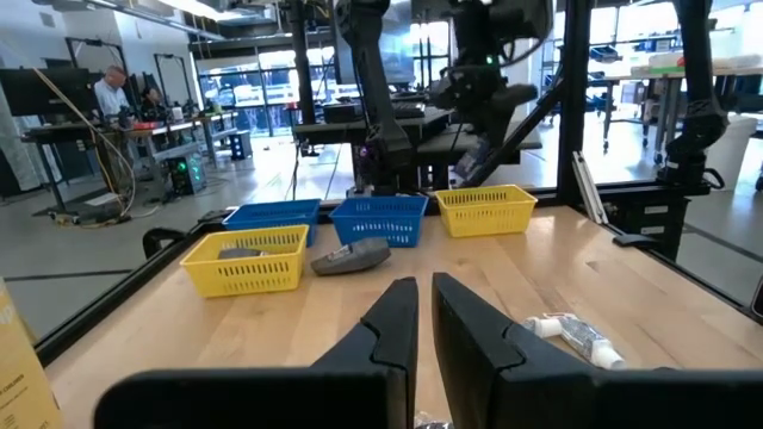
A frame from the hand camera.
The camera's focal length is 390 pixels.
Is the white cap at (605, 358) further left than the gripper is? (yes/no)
No.
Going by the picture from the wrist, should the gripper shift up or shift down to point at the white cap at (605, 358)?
Down.
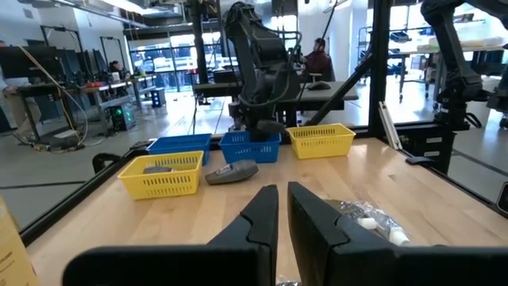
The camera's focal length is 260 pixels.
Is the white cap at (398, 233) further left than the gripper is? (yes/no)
No.
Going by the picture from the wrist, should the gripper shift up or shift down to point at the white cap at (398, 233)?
Down.
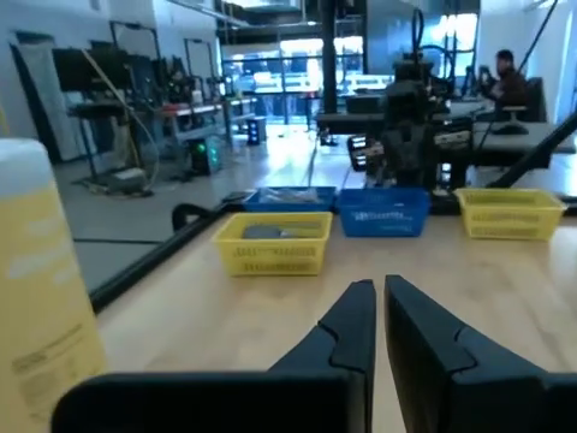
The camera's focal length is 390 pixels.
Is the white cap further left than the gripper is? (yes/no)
Yes.
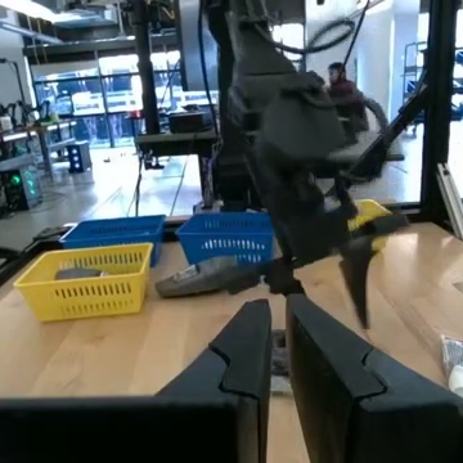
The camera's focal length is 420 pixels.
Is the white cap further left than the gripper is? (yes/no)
No.
